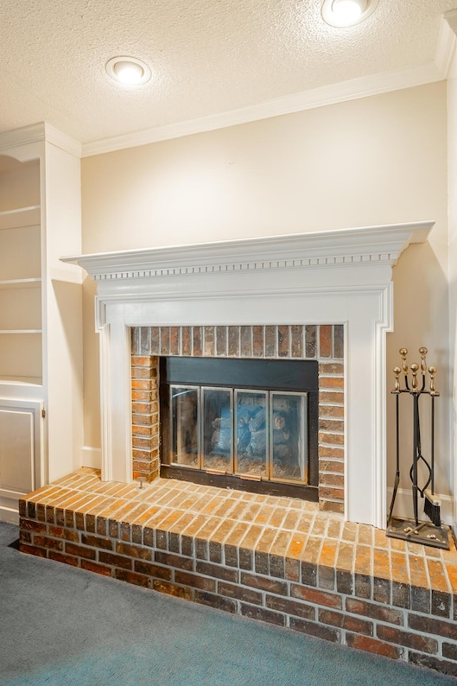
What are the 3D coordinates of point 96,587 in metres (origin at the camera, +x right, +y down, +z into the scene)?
(-0.63, 1.16, 1.90)

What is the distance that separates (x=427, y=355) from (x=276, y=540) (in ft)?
3.69

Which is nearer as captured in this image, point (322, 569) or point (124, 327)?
point (322, 569)

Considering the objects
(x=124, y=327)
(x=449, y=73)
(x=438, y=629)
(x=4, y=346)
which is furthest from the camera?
(x=4, y=346)

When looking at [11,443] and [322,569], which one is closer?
[322,569]

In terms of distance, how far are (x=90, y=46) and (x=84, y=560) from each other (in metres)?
2.46

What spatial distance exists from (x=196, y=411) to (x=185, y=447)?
9.6 inches

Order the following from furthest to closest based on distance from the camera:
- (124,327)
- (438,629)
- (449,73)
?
(124,327) → (449,73) → (438,629)

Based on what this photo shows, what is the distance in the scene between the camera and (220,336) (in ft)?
7.19

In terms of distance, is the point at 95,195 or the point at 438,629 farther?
the point at 95,195

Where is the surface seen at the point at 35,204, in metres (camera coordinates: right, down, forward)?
(-1.42, -1.02, 2.80)

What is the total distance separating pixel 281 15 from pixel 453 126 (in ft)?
2.98

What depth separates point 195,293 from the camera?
215 cm

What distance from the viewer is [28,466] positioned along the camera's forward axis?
8.19 feet

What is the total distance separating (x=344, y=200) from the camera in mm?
2017

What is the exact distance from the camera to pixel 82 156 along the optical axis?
2.63m

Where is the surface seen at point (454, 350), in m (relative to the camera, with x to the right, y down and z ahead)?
(1.03, 0.03, 1.75)

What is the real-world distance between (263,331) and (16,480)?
1.87m

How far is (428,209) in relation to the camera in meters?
1.87

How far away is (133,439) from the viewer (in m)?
2.43

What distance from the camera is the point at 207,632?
64.0 inches

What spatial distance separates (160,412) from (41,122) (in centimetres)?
195

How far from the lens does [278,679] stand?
4.63 ft
